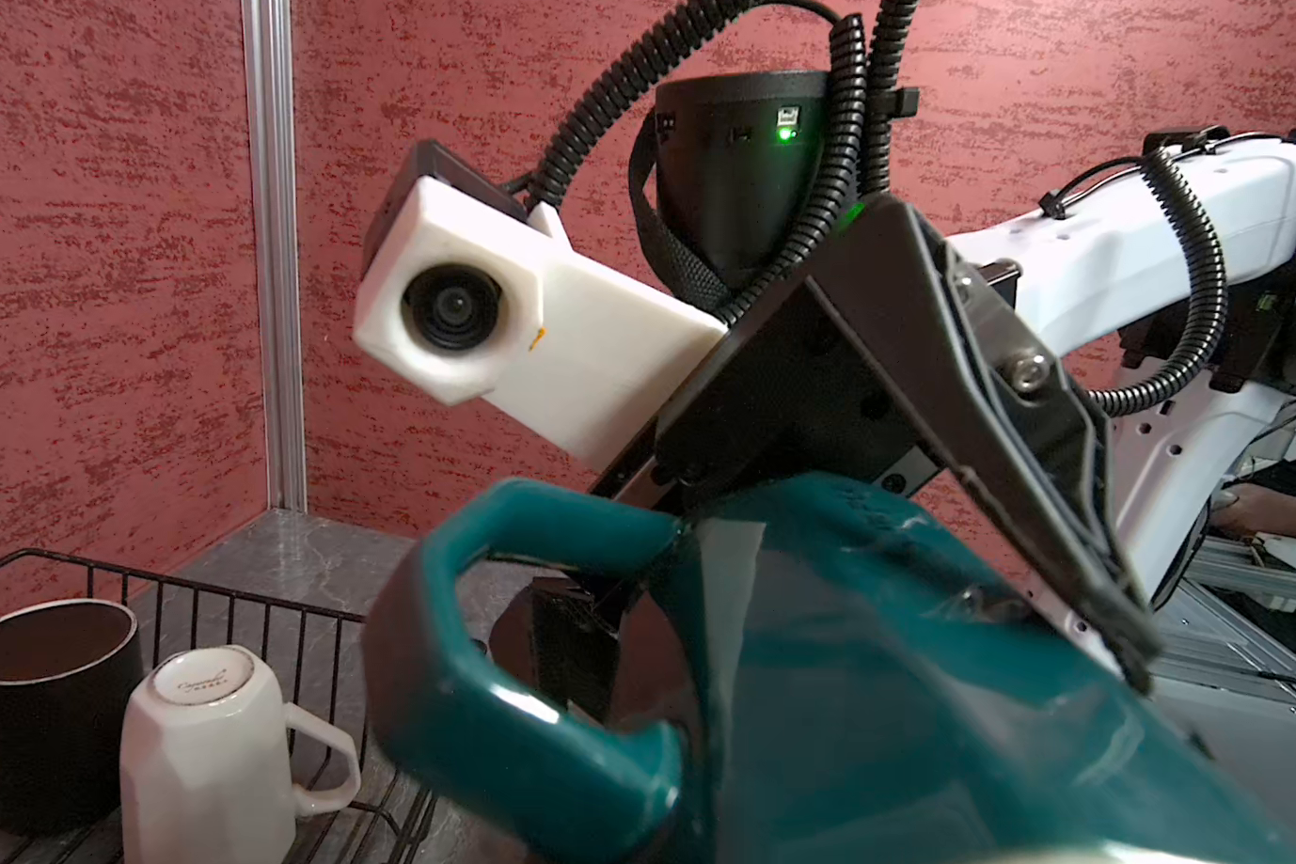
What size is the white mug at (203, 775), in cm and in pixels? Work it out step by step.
Physical size ~ 12.2 cm
Opposite edges: (130, 699), (283, 859)
Size in the image = sqrt((283 - 130)**2 + (859 - 699)**2) = 221 px
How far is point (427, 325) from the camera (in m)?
0.132
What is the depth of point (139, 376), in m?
0.599
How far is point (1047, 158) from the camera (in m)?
0.604
